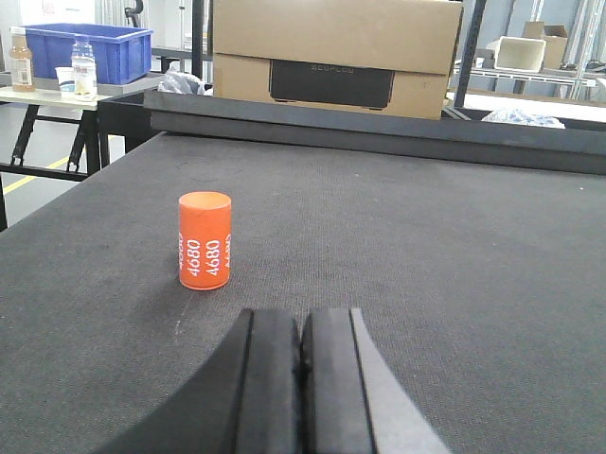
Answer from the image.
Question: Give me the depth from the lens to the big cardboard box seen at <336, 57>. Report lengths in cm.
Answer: Its depth is about 88.8 cm.

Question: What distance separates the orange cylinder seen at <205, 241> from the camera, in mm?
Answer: 395 mm from the camera.

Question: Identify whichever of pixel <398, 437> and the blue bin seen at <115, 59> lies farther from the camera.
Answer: The blue bin seen at <115, 59> sits farther back.

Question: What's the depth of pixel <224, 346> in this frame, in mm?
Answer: That's 94 mm.

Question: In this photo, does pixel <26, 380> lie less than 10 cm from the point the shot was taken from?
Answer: nope

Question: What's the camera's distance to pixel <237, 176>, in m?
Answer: The camera is 0.725 m from pixel <237, 176>.

